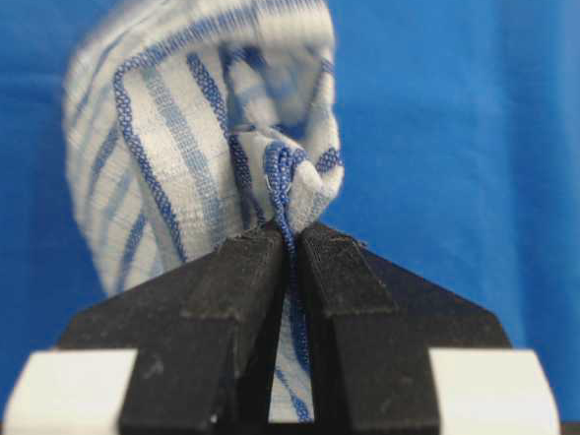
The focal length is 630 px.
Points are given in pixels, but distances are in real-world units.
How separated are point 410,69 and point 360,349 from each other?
0.806ft

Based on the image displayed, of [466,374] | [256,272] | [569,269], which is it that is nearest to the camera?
[466,374]

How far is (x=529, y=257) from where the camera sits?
288mm

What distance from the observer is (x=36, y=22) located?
322 mm

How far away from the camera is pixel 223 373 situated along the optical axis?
82mm

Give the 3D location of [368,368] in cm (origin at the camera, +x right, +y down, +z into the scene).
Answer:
(1.1, 2.0, 8.5)

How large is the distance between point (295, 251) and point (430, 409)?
0.254ft

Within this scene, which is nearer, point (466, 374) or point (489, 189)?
point (466, 374)

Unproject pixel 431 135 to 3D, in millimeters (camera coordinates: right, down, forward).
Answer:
(68, -40, 302)

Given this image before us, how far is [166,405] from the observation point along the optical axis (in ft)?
0.24

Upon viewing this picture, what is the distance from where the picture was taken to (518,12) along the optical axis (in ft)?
1.03

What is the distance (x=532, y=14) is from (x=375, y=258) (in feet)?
0.80

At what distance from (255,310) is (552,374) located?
216 mm

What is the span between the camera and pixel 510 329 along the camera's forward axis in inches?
11.05

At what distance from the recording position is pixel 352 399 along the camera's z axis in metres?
0.08

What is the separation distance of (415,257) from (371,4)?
131 millimetres

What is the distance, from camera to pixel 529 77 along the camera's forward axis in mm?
306

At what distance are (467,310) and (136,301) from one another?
0.167ft

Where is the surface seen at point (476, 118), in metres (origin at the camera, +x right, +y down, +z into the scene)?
(0.090, -0.048, 0.303)

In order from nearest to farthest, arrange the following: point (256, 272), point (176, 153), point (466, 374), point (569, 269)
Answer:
point (466, 374)
point (256, 272)
point (176, 153)
point (569, 269)

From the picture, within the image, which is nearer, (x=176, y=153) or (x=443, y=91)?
(x=176, y=153)

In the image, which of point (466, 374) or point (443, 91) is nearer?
point (466, 374)

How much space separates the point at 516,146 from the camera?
30.0cm
